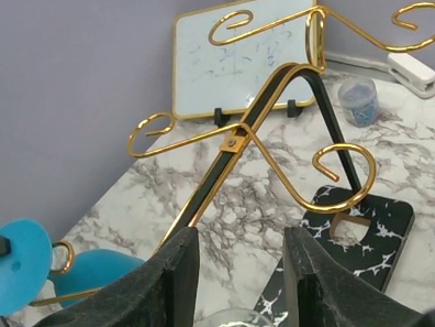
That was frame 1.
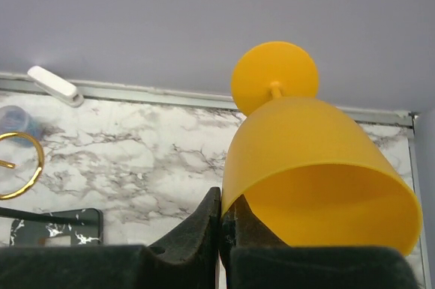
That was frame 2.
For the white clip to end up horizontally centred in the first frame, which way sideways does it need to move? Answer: Left.
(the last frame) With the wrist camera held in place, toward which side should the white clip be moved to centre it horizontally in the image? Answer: Right.
